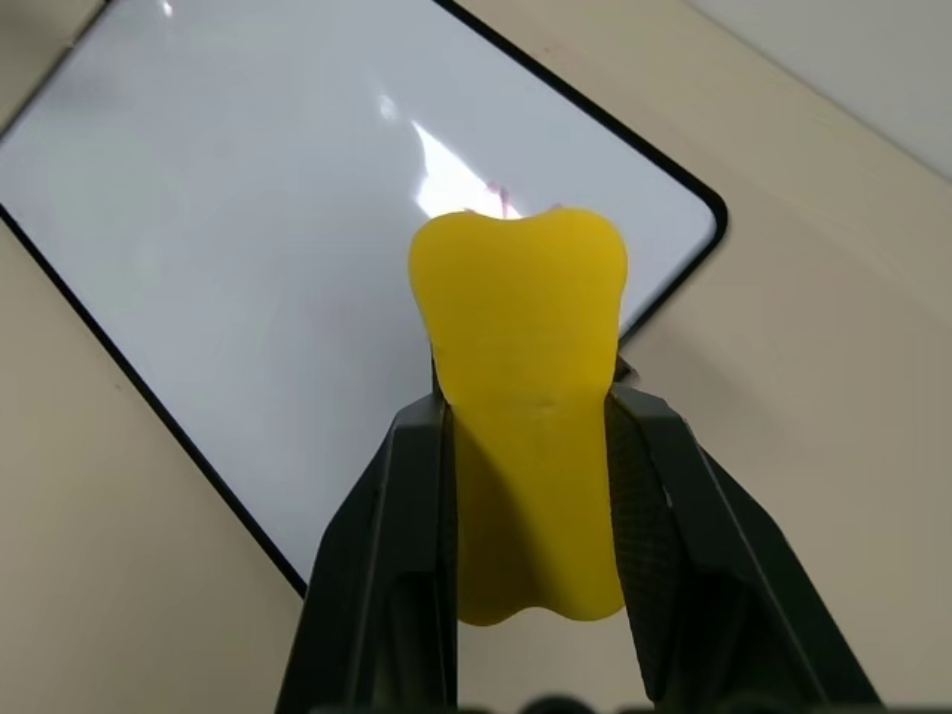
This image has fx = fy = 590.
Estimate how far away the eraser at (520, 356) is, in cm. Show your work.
True size ≈ 6.2 cm
Opposite edges: (517, 219), (528, 607)
Size in pixels = √((528 - 517)² + (607 - 219)²) = 388 px
Distance from the camera = focal length · true size / size in pixels = 590 · 6.2 / 388 = 9.4 cm
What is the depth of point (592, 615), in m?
0.09
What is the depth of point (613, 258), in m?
0.10
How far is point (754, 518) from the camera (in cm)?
6.7
